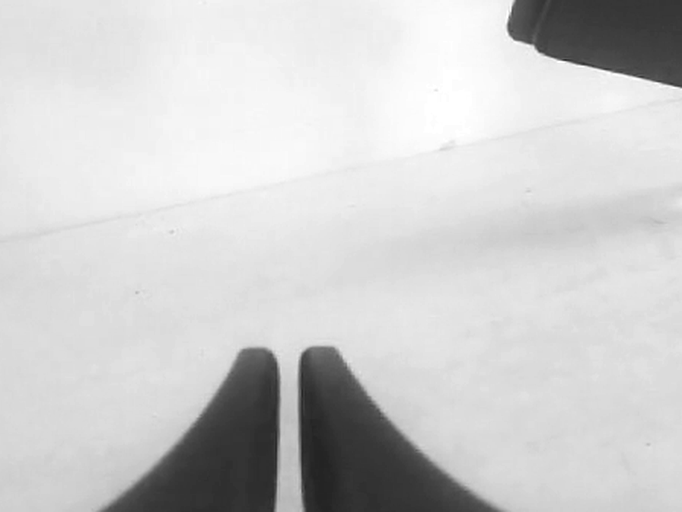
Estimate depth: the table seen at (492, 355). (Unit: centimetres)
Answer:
48.0 centimeters
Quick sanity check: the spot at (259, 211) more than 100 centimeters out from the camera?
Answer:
No
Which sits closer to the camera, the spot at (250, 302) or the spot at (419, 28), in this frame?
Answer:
The spot at (250, 302)
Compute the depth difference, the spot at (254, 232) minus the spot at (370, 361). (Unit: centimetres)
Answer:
15.4 centimeters
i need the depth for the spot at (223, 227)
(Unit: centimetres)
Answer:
64.1 centimeters
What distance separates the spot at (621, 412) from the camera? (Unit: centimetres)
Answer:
43.4 centimeters
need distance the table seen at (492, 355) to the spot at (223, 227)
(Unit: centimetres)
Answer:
26.8 centimeters
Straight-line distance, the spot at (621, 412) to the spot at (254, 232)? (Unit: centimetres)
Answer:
31.9 centimeters
